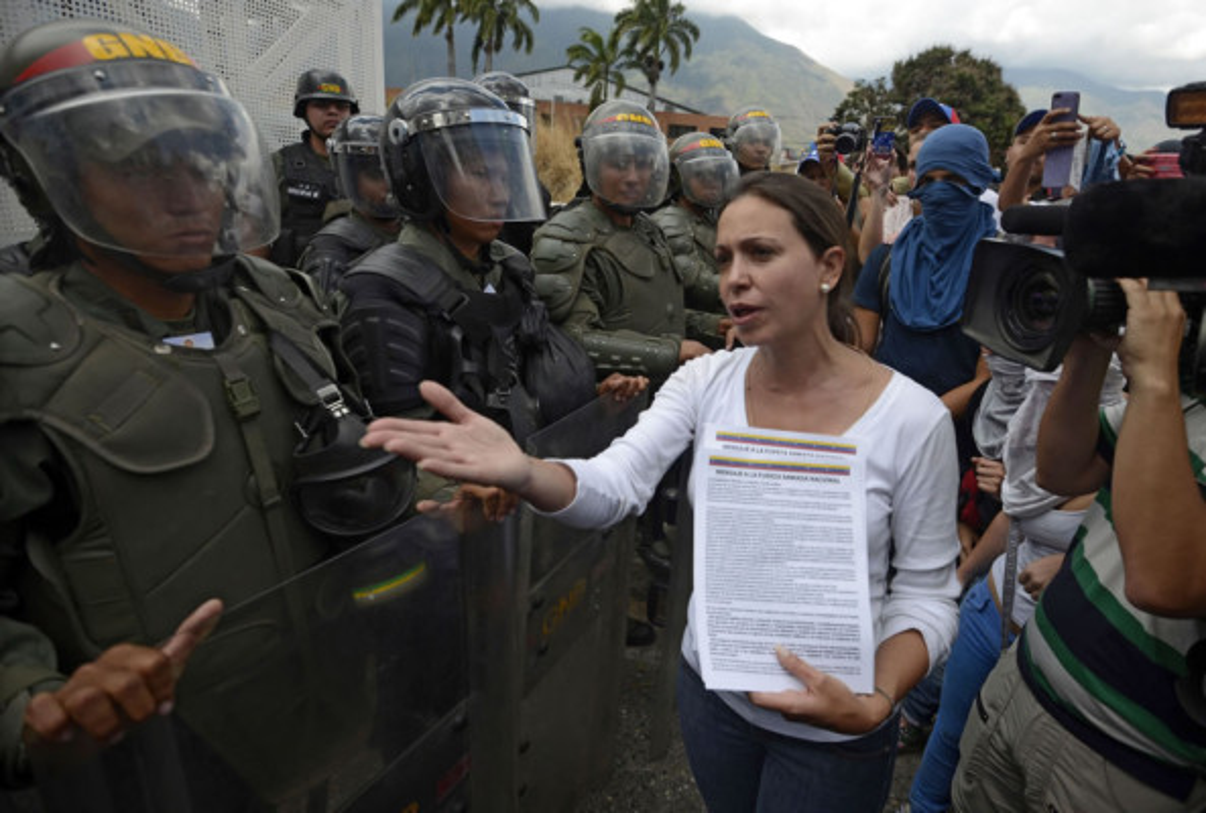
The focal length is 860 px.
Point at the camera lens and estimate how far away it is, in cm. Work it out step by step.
Pixel: (1032, 309)
Edges: (1023, 350), (1042, 269)
Apparent span = √((1042 − 1023)² + (350 − 269)²) = 83 px
Physical span ≈ 9.5 cm
Depth = focal length × physical span ÷ apparent span = 860 × 9.5 ÷ 83 = 98.4 cm
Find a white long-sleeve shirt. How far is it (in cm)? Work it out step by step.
Pixel: (889, 498)
Edges: (564, 462), (954, 547)
Apparent span = √((954 − 564)² + (547 − 462)²) = 399 px
Physical span ≈ 50.3 cm
Depth = focal length × physical span ÷ apparent span = 860 × 50.3 ÷ 399 = 108.4 cm
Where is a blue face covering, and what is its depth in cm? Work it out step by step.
Pixel: (942, 232)
Edges: (920, 328), (967, 127)
Apparent span = √((967 − 920)² + (328 − 127)²) = 206 px
Physical span ≈ 50.7 cm
Depth = focal length × physical span ÷ apparent span = 860 × 50.7 ÷ 206 = 211.7 cm
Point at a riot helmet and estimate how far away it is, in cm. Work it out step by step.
Pixel: (458, 155)
Edges: (391, 108), (544, 210)
Apparent span = √((544 − 391)² + (210 − 108)²) = 184 px
Physical span ≈ 35.3 cm
Depth = focal length × physical span ÷ apparent span = 860 × 35.3 ÷ 184 = 165.0 cm
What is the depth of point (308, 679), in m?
1.015
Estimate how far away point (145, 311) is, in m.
1.121
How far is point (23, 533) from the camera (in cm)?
98.3
